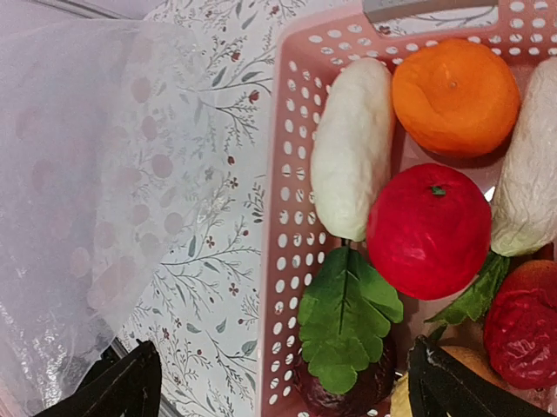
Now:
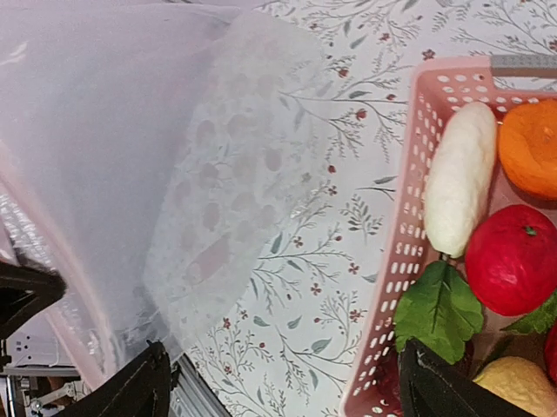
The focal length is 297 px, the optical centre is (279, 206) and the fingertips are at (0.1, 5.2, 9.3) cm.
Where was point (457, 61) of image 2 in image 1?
[325, 14]
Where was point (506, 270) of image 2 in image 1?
[409, 243]
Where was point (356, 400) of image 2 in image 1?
[276, 408]
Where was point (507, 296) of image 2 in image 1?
[417, 275]
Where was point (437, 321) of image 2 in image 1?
[344, 318]
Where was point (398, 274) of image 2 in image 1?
[290, 270]
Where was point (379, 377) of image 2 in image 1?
[297, 381]
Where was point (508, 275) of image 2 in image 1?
[413, 250]
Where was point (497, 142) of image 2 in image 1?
[391, 99]
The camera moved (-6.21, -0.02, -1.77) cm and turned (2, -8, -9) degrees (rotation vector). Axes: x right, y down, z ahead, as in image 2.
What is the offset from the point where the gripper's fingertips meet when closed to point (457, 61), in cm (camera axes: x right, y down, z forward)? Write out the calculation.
Match in image 1: (325, 14)
Lens distortion: too large to triangulate
Depth by eye: about 17.5 cm
Right of the camera: about 13.2 cm
Down from the camera: about -10.8 cm
From the fingertips = (right, down, depth) - fingertips = (13.2, -10.8, 17.5) - (0.1, 5.2, 9.3) = (13.1, -16.0, 8.2) cm
Would the fingertips close on that exact spot? no
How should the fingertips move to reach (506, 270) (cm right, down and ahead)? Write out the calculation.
Match in image 1: (409, 243)
Lens distortion: too large to triangulate
Depth by eye: about 14.9 cm
Right of the camera: about 14.6 cm
Down from the camera: about 4.1 cm
From the fingertips = (right, down, depth) - fingertips = (14.6, 4.1, 14.9) - (0.1, 5.2, 9.3) = (14.5, -1.1, 5.6) cm
Would the fingertips close on that exact spot? no
